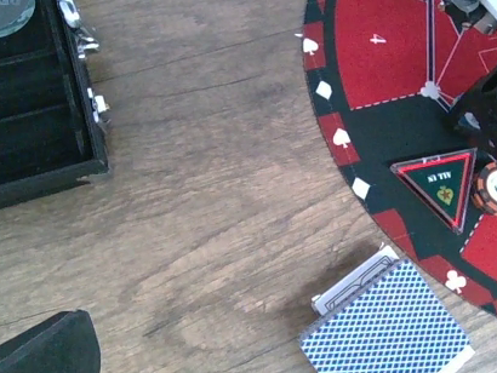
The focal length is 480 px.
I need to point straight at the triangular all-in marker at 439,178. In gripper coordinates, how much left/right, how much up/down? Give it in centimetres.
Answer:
9cm to the right and 9cm down
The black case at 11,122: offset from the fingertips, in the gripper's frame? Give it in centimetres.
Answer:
21cm to the left, 4cm down and 24cm forward
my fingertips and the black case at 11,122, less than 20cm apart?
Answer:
No
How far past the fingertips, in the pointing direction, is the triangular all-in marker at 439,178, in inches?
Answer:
10in
